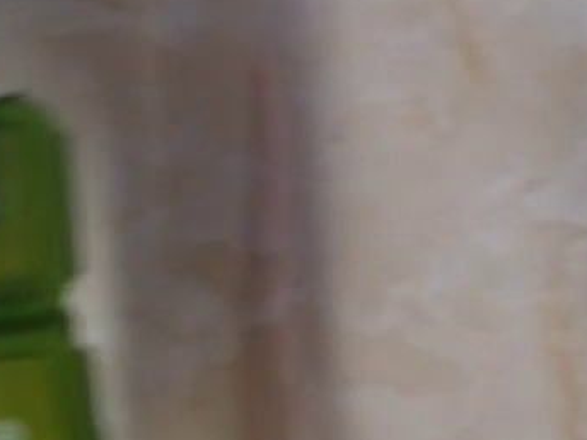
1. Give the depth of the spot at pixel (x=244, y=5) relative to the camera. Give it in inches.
The camera is 9.1 in from the spot at pixel (x=244, y=5).
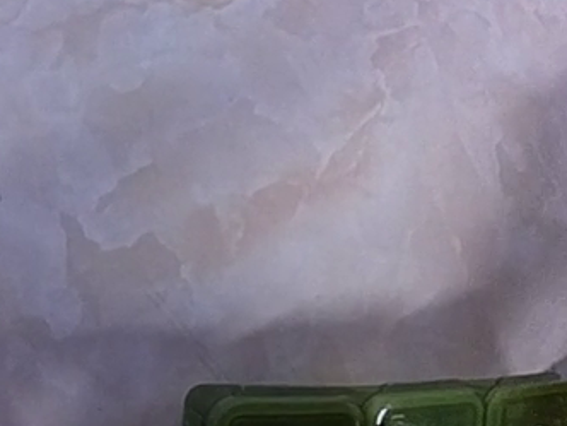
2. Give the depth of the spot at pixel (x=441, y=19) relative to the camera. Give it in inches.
The camera is 6.0 in from the spot at pixel (x=441, y=19).
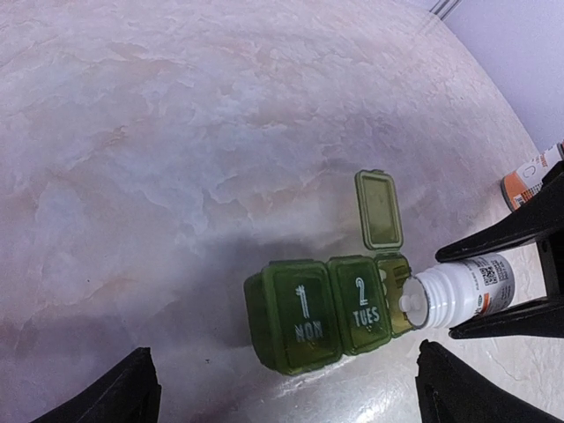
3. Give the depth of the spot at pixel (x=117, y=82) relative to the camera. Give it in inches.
The camera is 6.0 in from the spot at pixel (x=117, y=82).
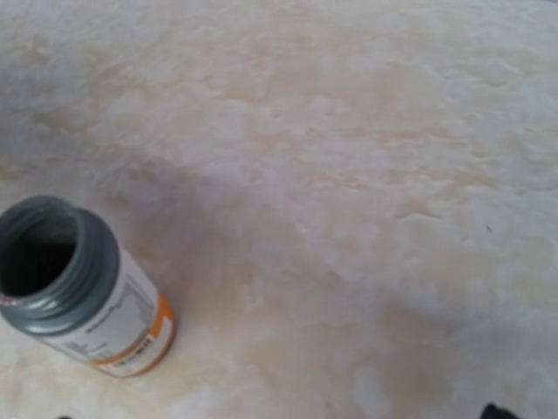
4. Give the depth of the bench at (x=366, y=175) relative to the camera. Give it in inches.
The camera is 10.6 in from the bench at (x=366, y=175).
